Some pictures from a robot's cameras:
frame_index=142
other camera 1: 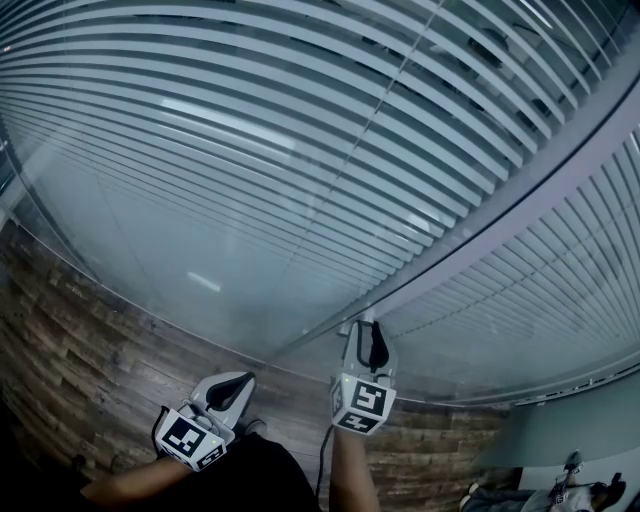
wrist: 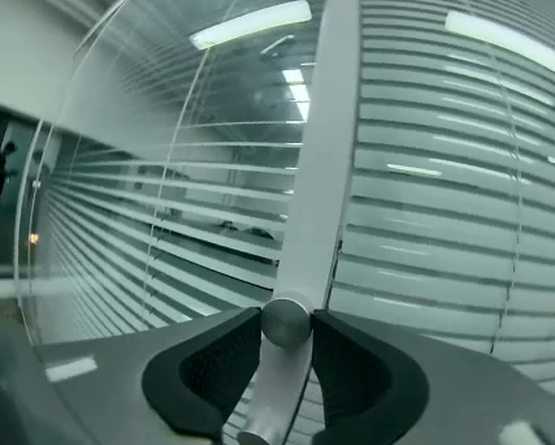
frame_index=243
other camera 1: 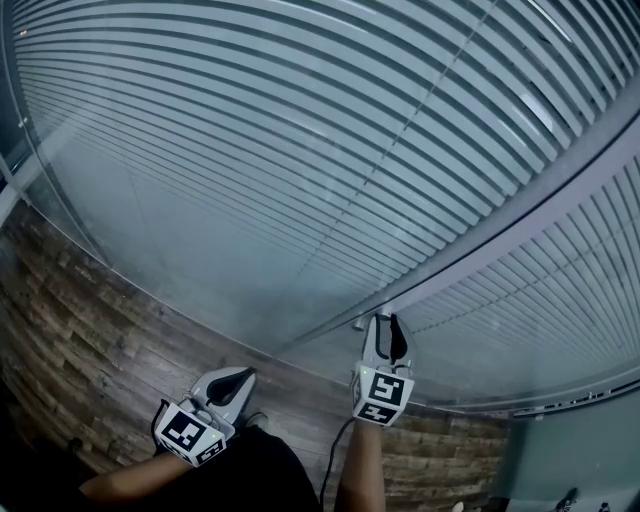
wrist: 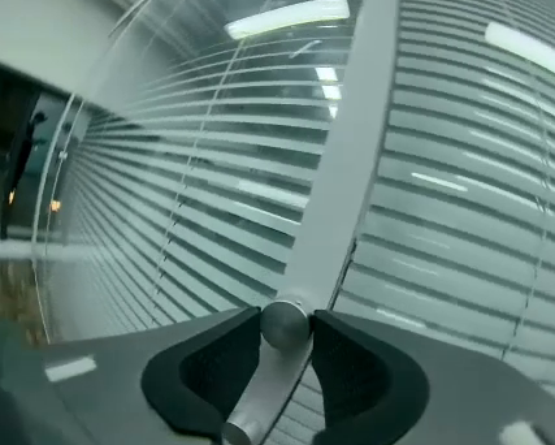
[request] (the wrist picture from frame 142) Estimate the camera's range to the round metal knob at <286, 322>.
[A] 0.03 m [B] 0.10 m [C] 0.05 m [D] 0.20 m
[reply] [B]
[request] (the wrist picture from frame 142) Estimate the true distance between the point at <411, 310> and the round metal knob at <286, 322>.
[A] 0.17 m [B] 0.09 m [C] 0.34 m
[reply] [B]
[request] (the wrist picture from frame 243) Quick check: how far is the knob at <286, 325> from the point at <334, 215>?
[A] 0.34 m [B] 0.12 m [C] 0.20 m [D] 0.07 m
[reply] [D]
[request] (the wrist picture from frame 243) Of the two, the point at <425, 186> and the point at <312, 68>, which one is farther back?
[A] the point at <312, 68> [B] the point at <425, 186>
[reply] [A]
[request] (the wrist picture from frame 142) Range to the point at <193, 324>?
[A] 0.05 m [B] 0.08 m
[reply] [B]
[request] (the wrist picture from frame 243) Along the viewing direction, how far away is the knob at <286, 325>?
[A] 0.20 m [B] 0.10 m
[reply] [B]
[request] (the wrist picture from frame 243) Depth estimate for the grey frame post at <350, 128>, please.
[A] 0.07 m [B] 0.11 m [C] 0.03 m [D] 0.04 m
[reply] [B]
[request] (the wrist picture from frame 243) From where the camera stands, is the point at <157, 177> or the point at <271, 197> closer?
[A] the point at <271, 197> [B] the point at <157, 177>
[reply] [A]
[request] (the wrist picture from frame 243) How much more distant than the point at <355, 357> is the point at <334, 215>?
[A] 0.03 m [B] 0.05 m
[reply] [B]
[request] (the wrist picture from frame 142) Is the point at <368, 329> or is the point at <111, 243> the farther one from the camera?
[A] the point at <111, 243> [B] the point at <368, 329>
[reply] [A]
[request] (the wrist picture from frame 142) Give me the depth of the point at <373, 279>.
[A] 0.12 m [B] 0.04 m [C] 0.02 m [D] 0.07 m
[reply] [A]
